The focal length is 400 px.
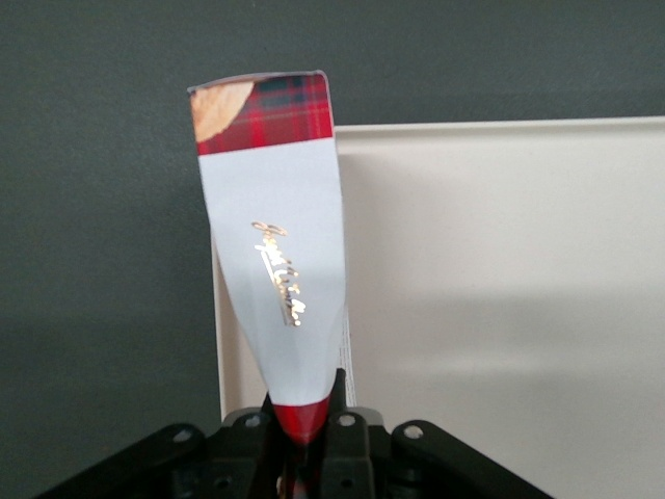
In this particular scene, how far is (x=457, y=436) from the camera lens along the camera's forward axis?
0.779 feet

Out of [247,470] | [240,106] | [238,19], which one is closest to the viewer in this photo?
[247,470]

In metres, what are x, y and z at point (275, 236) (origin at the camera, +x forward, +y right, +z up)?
(0.116, -0.017, 0.005)

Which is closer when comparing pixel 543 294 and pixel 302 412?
pixel 302 412

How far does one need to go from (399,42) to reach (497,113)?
0.07 meters

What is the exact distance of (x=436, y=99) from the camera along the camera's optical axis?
22.8 cm

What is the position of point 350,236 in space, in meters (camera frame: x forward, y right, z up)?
(0.229, 0.009, 0.010)

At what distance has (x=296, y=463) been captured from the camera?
0.389ft

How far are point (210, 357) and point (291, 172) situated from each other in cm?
15.8

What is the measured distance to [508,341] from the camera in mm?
237

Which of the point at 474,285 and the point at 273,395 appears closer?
the point at 273,395

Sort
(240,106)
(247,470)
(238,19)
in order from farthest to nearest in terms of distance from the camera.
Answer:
1. (238,19)
2. (240,106)
3. (247,470)

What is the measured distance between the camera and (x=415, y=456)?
0.10m

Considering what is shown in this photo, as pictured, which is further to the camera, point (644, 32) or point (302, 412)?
point (644, 32)

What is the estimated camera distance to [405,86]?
227 millimetres

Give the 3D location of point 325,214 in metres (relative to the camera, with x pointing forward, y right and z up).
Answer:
(0.118, -0.003, 0.012)

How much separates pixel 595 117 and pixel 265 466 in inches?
9.86

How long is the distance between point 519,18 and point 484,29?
20mm

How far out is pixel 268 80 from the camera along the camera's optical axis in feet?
0.37

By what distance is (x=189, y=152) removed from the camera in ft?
0.74

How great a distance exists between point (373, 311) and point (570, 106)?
16.4cm

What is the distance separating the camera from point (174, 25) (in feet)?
0.73

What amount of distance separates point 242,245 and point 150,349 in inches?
6.07
